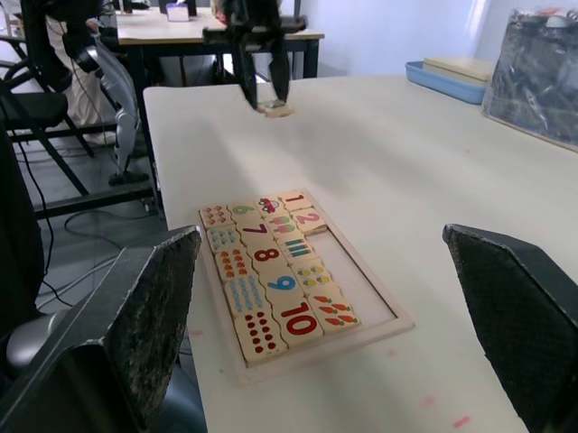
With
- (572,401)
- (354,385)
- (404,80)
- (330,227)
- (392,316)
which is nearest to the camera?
(572,401)

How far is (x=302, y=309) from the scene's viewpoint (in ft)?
0.829

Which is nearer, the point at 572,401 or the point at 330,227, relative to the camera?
the point at 572,401

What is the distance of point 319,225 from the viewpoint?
0.335 m

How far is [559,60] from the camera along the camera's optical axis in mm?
492

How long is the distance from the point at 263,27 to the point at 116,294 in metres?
0.362

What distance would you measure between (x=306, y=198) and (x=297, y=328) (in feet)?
0.541

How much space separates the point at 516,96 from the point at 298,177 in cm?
40.7

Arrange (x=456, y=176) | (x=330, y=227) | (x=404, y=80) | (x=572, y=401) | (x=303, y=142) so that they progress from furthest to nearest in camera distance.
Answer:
(x=404, y=80), (x=303, y=142), (x=456, y=176), (x=330, y=227), (x=572, y=401)

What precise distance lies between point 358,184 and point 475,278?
12.92 inches

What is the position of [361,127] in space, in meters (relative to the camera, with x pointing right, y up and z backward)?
(0.117, 0.136, -0.557)

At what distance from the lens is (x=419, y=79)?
0.778m

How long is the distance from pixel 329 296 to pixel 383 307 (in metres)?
0.041

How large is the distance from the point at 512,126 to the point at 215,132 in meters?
0.484

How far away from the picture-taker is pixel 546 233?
0.337 m

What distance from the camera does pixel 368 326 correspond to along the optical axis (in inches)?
9.67

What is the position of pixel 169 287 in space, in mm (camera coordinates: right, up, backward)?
(-26, -16, -78)

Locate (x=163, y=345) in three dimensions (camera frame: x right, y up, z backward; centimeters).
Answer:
(-2.6, -2.7, -7.3)

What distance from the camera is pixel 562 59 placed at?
1.600 ft

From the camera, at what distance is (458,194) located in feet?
1.294

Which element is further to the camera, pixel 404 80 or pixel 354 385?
pixel 404 80

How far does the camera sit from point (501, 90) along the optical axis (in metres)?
0.577

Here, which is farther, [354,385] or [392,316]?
[392,316]
